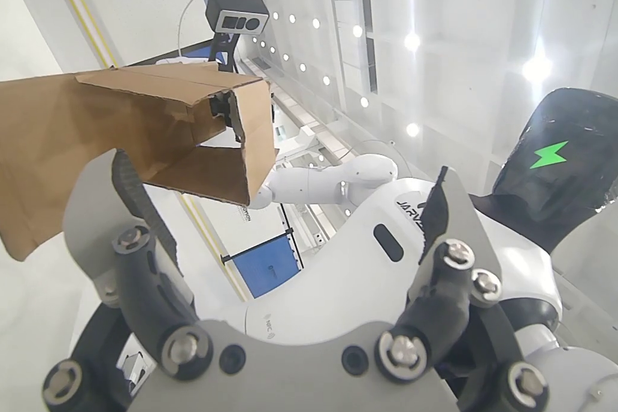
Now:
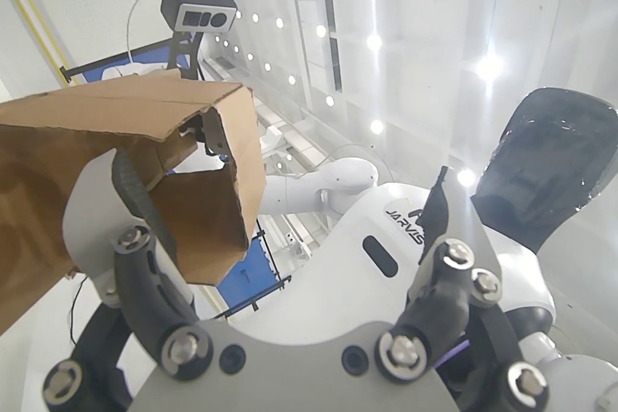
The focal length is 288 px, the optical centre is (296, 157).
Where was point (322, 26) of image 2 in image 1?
[359, 26]
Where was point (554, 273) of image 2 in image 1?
[599, 292]
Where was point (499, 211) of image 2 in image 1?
[512, 209]
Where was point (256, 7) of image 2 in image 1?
[293, 8]
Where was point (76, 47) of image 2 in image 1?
[125, 48]
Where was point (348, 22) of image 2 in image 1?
[385, 22]
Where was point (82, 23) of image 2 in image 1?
[131, 25]
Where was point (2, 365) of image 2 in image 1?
[55, 311]
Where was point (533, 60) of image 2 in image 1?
[585, 62]
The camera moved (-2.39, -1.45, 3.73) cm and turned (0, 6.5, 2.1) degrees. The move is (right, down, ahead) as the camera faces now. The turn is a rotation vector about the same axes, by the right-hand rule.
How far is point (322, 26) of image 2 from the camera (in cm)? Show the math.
Match in image 1: (359, 26)
Lens distortion: small
Corrected for the turn = (359, 26) rotated by (0, -6.5, -2.1) degrees = (321, 27)
Parallax in x = 321 - 322 = -1 px, too small to triangulate
Depth ≈ 553.9 cm
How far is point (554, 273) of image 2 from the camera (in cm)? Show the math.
Match in image 1: (599, 292)
Lens distortion: too large to triangulate
Depth ≈ 335.4 cm
